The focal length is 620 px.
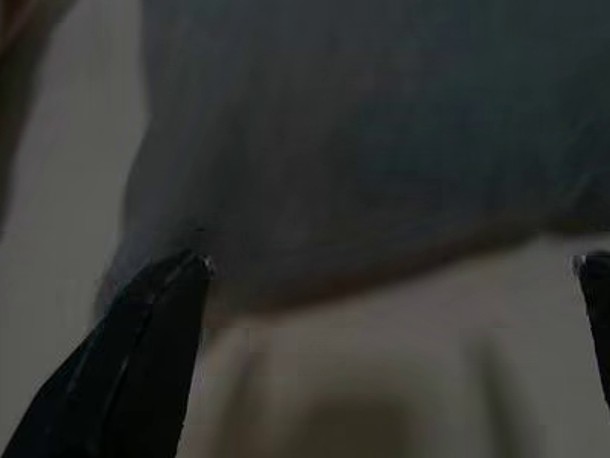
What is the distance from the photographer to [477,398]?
0.209 meters

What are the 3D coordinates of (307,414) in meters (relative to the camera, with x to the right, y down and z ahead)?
(0.001, 0.064, 0.216)

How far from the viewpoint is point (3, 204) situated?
262mm

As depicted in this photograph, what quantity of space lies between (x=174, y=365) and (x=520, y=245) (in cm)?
15.6

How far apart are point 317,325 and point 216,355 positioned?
0.127 feet

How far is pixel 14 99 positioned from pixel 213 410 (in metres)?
0.164

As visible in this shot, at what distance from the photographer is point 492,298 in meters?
0.220

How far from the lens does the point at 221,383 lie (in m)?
0.227

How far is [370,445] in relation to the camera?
207mm

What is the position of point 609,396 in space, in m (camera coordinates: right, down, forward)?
(0.049, 0.027, 0.096)

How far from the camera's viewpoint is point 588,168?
196mm

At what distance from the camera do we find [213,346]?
0.765ft

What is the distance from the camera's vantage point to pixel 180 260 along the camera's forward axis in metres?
0.106

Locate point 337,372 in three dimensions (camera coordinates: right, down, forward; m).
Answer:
(0.012, 0.051, 0.222)

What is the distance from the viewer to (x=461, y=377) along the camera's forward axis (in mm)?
214

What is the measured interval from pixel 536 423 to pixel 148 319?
0.528ft
